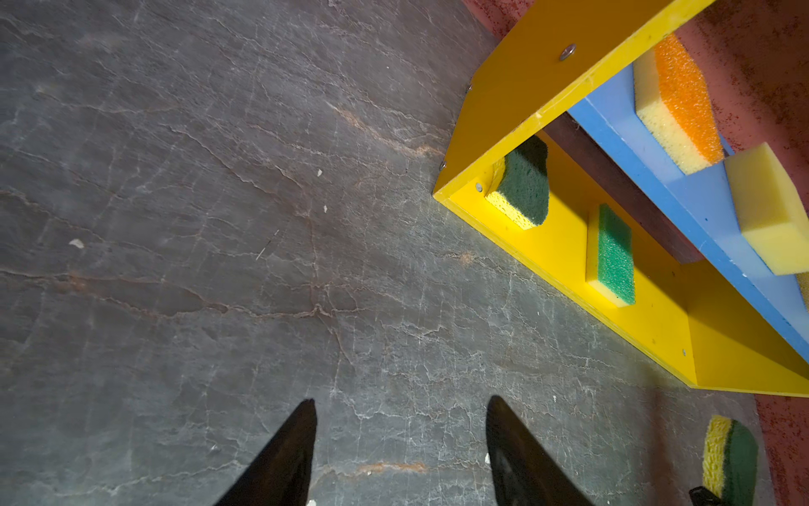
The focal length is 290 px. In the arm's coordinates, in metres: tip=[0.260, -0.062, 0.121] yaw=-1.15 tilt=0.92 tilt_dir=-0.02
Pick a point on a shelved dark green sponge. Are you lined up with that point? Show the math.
Shelved dark green sponge: at (518, 195)
Spot straight below the gripper: (313, 387)
Offset right in the picture ≈ 0.185 m
Offset up in the picture ≈ 0.165 m
Picture right, in the arm's axes = (cos(yaw), sin(yaw)) = (cos(-1.15), sin(-1.15)) = (0.408, -0.913)
Picture up, in the arm's axes = (-sin(yaw), cos(yaw)) = (0.913, 0.408)
Move = offset right × picture right + offset up × picture up = 0.185 × (0.408, -0.913) + 0.165 × (0.913, 0.408) = (0.226, -0.102) m
Goal = tip + move = (0.260, -0.062) + (0.226, -0.102) = (0.486, -0.164) m
Length of the move = √(0.226² + (-0.102)²) = 0.248 m
Lined up (within 0.02 m)? 0.248 ≥ 0.02, so no
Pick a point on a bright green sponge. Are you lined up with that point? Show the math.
Bright green sponge: at (611, 264)
Spot straight below the gripper: (313, 387)
Offset right in the picture ≈ 0.345 m
Offset up in the picture ≈ 0.118 m
Picture right, in the arm's axes = (cos(yaw), sin(yaw)) = (cos(-1.15), sin(-1.15)) = (0.408, -0.913)
Picture up, in the arm's axes = (-sin(yaw), cos(yaw)) = (0.913, 0.408)
Move = offset right × picture right + offset up × picture up = 0.345 × (0.408, -0.913) + 0.118 × (0.913, 0.408) = (0.248, -0.267) m
Goal = tip + move = (0.260, -0.062) + (0.248, -0.267) = (0.508, -0.329) m
Length of the move = √(0.248² + (-0.267)²) = 0.364 m
Lined up (within 0.02 m)? 0.364 ≥ 0.02, so no
